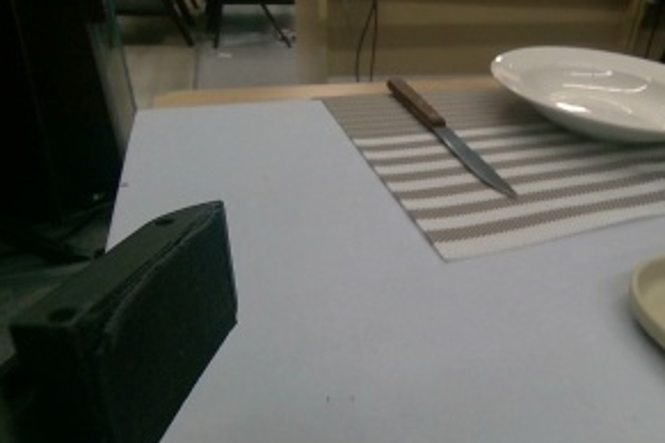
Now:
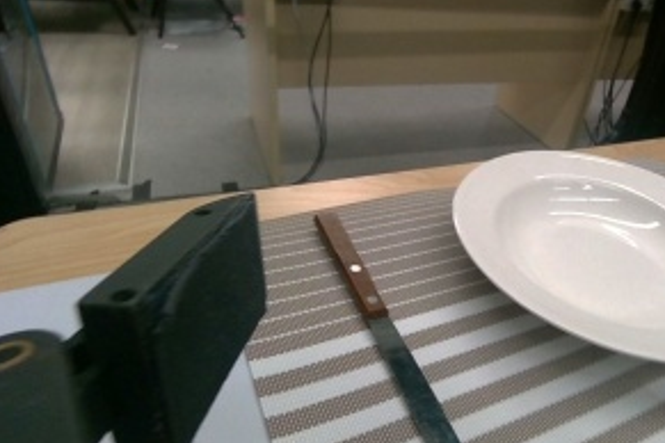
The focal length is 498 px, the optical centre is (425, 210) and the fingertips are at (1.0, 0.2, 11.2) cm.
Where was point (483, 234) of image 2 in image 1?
[515, 79]
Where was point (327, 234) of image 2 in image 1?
[397, 87]
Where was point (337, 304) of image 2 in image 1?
[407, 122]
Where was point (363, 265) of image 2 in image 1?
[425, 102]
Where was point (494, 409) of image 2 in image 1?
[522, 168]
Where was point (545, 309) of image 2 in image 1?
[558, 108]
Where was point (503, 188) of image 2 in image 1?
[529, 66]
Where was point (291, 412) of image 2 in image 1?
[384, 158]
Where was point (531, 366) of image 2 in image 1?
[549, 154]
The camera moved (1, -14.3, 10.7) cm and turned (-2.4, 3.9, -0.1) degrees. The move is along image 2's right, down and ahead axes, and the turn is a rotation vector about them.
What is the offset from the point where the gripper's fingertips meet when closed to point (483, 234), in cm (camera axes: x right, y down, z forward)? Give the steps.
Same point in image 1: (515, 79)
Lens distortion: small
With the camera's turn undone = (515, 79) rotated by (2.4, -3.9, 0.1) degrees = (481, 58)
Shift in y = 58 - 234 = -176 px
Pixels from centre = 58 - 210 = -152 px
Depth = (focal length · move down - pixels from centre · move ahead) / shift = (498 · (-14.3) - (-152) · 10.7) / (-176) = (-7121.4 - (-1626.4)) / (-176) = -5495 / (-176) = 31.2 cm
Right of the camera = (x - centre x) · depth / focal length = (483 - 425) · 31.2 / 498 = 3.6 cm
Down from the camera = (y - centre y) · depth / focal length = (234 - 210) · 31.2 / 498 = 1.5 cm
Offset = (right, down, depth) - fingertips = (3.6, 1.5, 31.2) - (1.0, 0.2, 11.2) = (2.6, 1.3, 20.0) cm
Would the fingertips close on that exact spot? no
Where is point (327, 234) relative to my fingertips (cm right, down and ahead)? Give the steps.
Same point in image 1: (397, 87)
Lens distortion: small
With the camera's turn undone = (397, 87) rotated by (2.4, -3.9, 0.1) degrees = (363, 64)
Shift in y = 64 - 234 = -170 px
Pixels from centre = 64 - 210 = -146 px
Depth = (focal length · move down - pixels from centre · move ahead) / shift = (498 · (-14.3) - (-146) · 10.7) / (-170) = (-7121.4 - (-1562.2)) / (-170) = -5559.2 / (-170) = 32.7 cm
Right of the camera = (x - centre x) · depth / focal length = (327 - 425) · 32.7 / 498 = -6.4 cm
Down from the camera = (y - centre y) · depth / focal length = (234 - 210) · 32.7 / 498 = 1.6 cm
Offset = (right, down, depth) - fingertips = (-6.4, 1.6, 32.7) - (1.0, 0.2, 11.2) = (-7.4, 1.4, 21.5) cm
Would the fingertips close on that exact spot? no
